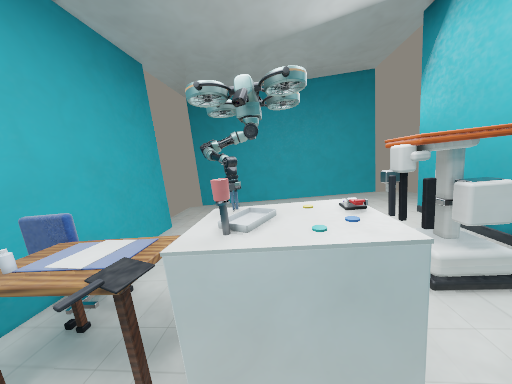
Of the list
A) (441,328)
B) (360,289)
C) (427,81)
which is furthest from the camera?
(427,81)

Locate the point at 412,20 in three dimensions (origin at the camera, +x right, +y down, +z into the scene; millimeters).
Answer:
(2603, -2853, 3090)

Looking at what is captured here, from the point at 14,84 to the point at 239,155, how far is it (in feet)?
13.702

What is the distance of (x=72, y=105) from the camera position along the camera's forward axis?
2216 millimetres

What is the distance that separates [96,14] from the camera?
2336 millimetres

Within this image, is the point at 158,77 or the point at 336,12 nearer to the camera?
the point at 336,12

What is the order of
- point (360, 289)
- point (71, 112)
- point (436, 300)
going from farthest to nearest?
point (71, 112), point (436, 300), point (360, 289)

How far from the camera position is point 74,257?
107.5 cm

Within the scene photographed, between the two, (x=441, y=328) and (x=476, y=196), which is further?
(x=476, y=196)

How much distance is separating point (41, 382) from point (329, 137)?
5.886 metres

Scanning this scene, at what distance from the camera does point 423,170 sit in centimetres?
318.1

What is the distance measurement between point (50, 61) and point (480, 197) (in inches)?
168.27

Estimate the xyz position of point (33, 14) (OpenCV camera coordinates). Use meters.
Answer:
(-2.296, -1.832, 1.918)

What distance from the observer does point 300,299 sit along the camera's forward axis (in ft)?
1.789

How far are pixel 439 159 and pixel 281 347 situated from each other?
2.099 meters

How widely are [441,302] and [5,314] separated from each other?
3.496 meters

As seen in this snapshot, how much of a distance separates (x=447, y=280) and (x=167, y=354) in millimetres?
2171

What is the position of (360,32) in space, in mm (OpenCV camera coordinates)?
(1832, -2796, 3257)

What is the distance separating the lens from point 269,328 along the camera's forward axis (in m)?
0.573

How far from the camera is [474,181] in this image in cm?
145.6

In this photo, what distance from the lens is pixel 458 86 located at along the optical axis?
246.5cm

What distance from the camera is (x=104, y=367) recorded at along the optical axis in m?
1.188

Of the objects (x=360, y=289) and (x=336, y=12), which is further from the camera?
(x=336, y=12)
